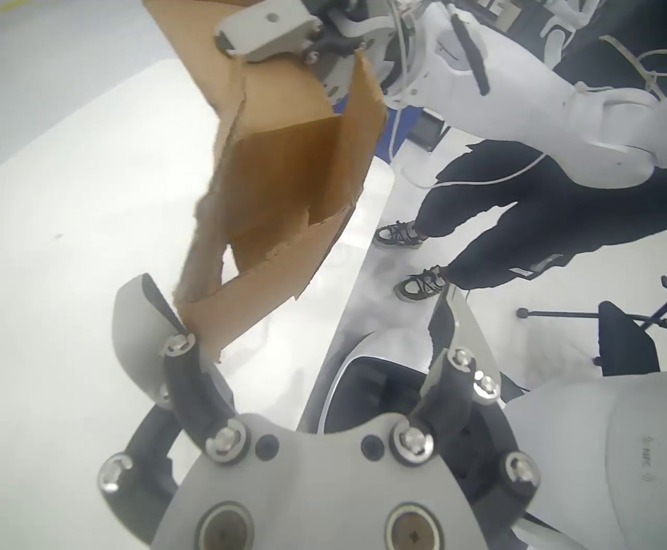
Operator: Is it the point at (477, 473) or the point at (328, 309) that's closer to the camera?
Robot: point at (477, 473)
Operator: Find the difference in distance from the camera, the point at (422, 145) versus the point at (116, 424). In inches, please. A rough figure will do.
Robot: 60
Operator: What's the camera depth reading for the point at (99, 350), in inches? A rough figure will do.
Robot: 11
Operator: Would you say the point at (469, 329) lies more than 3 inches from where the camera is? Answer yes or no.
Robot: yes
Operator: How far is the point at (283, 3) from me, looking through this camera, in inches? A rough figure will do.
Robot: 4
